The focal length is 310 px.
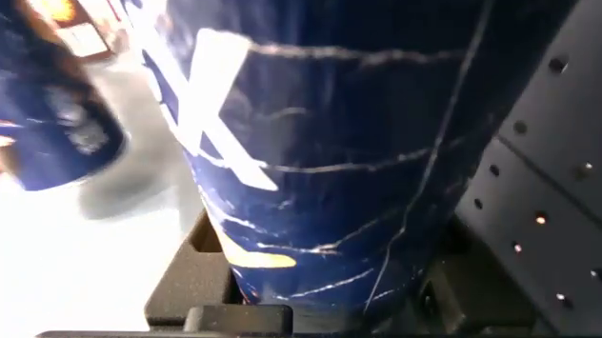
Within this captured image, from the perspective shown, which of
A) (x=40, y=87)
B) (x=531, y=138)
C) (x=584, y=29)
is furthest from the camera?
(x=40, y=87)

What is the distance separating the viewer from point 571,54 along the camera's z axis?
3.62 inches

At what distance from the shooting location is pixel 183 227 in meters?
0.190

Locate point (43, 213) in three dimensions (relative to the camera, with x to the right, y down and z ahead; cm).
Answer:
(-17.5, 3.0, 20.9)

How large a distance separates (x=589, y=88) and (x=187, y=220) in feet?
0.634

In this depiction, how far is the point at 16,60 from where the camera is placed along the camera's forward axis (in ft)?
0.506

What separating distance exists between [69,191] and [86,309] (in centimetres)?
9.8

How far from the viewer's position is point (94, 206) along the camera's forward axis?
0.209 metres

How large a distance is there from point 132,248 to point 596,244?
0.214 meters

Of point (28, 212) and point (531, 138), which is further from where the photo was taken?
point (28, 212)

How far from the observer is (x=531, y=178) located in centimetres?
11.8

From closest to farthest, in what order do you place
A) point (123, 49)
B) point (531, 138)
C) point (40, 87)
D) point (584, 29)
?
point (584, 29)
point (531, 138)
point (40, 87)
point (123, 49)

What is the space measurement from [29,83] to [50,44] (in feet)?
0.082

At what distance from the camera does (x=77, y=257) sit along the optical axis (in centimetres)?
18.4

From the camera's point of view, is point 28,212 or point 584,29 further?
point 28,212

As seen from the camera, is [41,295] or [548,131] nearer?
[548,131]

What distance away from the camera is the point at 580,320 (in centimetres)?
11.6

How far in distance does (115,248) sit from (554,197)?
8.59 inches

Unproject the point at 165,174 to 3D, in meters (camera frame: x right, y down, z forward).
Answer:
(-0.097, 0.004, 0.222)

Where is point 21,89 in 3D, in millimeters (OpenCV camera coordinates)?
(-145, -42, 160)

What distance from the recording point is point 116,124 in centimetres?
21.0

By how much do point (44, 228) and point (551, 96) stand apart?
27.5 cm

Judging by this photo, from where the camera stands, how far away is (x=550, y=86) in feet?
0.330
